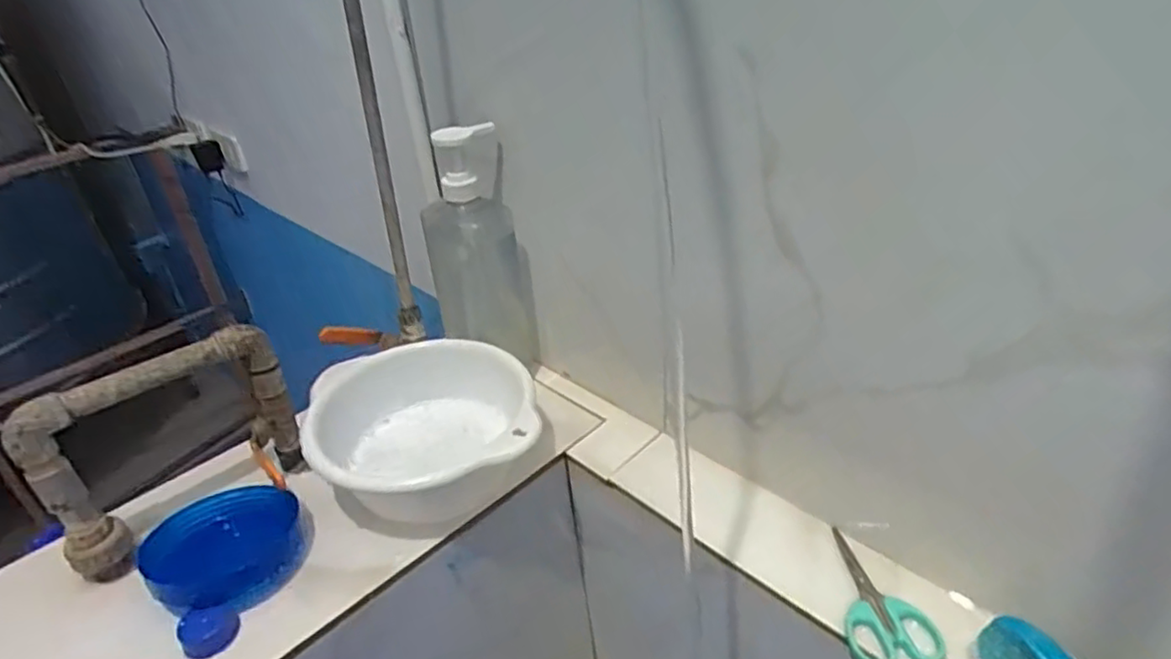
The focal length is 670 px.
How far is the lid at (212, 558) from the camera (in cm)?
57.0
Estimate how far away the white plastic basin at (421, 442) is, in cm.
63.3
